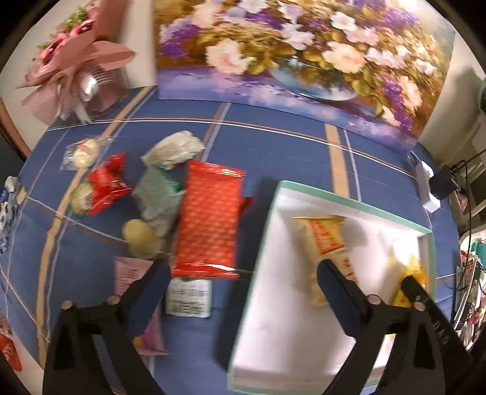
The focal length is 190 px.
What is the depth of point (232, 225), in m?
0.182
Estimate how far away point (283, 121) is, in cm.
30.8
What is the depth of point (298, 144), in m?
0.282
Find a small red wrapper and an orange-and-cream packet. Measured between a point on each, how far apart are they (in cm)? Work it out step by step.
Small red wrapper: at (211, 203), depth ≈ 18.4 cm
Orange-and-cream packet: at (323, 242), depth ≈ 17.1 cm
Gap across the image ≈ 11.7 cm
Depth gap = 18.4 − 17.1 = 1.3 cm
Total distance = √(gap across the image² + depth gap²) = √(11.7² + 1.3²) = 11.8 cm
